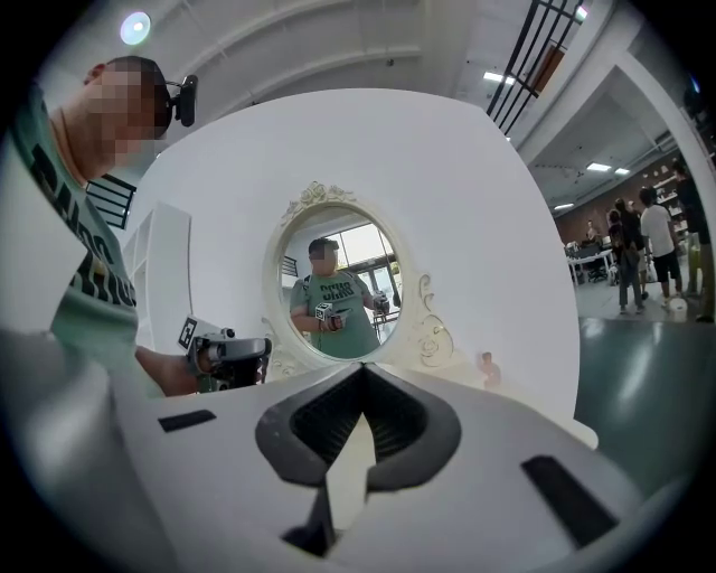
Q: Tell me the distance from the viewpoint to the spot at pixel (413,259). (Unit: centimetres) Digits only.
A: 53.0
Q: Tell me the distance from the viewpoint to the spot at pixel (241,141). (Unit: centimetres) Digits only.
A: 74.6
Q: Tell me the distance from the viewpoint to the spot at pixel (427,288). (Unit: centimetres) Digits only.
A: 51.7
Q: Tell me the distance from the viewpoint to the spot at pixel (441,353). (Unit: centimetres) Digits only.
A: 49.3
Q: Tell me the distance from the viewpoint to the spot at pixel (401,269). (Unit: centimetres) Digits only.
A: 53.6
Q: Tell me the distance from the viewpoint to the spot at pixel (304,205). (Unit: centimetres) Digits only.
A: 59.1
